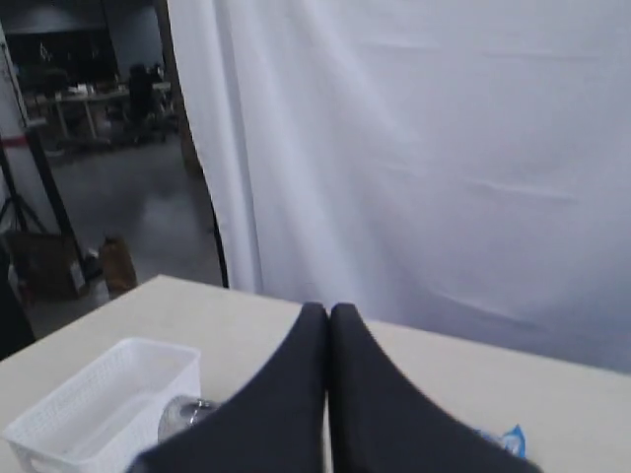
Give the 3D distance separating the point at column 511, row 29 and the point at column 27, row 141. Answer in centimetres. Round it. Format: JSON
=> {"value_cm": 284}
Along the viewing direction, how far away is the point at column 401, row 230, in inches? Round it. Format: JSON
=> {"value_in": 45}
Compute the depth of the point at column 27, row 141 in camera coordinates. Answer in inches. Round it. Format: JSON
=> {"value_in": 113}
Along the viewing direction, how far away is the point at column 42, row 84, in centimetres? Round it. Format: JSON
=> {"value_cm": 553}
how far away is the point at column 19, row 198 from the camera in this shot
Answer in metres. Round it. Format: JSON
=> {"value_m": 2.94}
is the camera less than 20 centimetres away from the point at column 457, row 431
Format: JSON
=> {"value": true}
